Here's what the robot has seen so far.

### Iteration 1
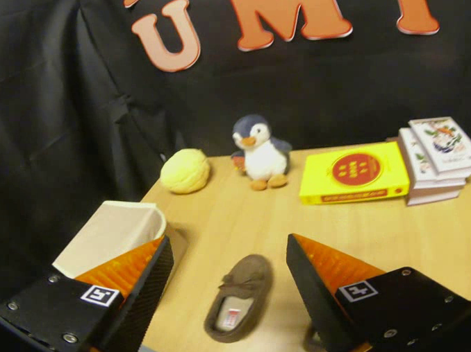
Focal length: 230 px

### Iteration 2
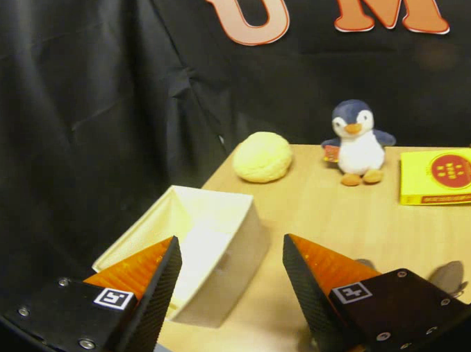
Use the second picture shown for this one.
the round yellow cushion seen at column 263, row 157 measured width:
18 cm
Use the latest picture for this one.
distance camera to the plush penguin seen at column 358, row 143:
49 cm
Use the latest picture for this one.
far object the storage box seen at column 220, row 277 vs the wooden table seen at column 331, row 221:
the wooden table
